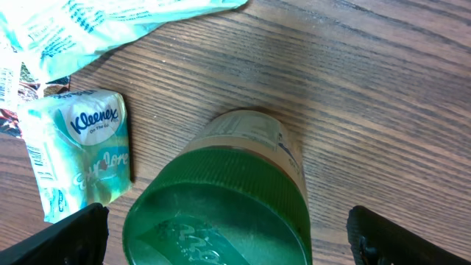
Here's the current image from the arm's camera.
Prompt: Towing the green-lidded jar at column 218, row 213 and the barcode label at column 40, row 160 away from the lens together, is the barcode label at column 40, row 160 the trailing one?
Response: no

Prompt: If the green-lidded jar at column 218, row 213 were moved to the other side of the Kleenex tissue pack at column 72, row 121, which way would it travel in the picture, left or right?
Response: left

Prompt: With x growing to the right, is centre_x minus the Kleenex tissue pack at column 72, row 121's x greater than zero?
Response: yes

Prompt: To move the view from the barcode label at column 40, row 160 over to the green-lidded jar at column 218, row 213, should the frame pan right or left?
Response: right

Prompt: Consider two claims. First: the green-lidded jar at column 218, row 213 is farther from the lens than the barcode label at column 40, row 160. Second: the barcode label at column 40, row 160 is farther from the lens than the green-lidded jar at column 218, row 213. Which one is wrong, the second claim or the first claim?
Response: the first claim

